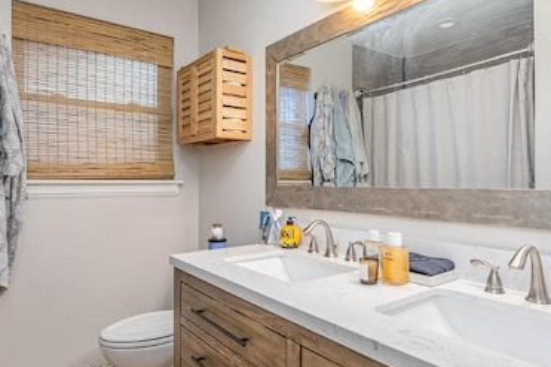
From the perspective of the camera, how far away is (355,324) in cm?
79

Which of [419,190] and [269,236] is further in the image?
[269,236]

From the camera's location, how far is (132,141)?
8.00ft

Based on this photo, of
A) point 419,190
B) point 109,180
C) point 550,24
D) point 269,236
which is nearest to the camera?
point 550,24

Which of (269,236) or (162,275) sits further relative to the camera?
(162,275)

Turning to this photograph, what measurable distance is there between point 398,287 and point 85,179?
190 centimetres

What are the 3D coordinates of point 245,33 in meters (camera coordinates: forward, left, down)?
(2.19, 0.16, -0.83)

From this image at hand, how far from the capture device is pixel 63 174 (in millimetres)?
2211

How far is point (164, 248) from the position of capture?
8.39 feet

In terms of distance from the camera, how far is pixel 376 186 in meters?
1.46

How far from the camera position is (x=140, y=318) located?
2.07 m

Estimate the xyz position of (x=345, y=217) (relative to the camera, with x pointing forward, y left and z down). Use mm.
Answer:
(1602, -286, 141)

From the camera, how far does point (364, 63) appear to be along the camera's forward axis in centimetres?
152

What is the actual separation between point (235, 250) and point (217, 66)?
3.19ft

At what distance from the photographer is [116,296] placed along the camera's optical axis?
2372 mm

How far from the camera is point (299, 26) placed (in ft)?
5.97

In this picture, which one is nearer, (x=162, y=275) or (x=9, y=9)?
(x=9, y=9)

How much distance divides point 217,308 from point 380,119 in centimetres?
88

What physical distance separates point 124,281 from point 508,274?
209 cm

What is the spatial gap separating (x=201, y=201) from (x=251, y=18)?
3.94ft

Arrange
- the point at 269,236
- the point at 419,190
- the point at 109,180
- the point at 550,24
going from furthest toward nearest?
the point at 109,180
the point at 269,236
the point at 419,190
the point at 550,24

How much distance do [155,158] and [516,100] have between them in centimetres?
203

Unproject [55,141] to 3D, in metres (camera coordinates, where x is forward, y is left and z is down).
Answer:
(2.19, 1.22, -0.23)
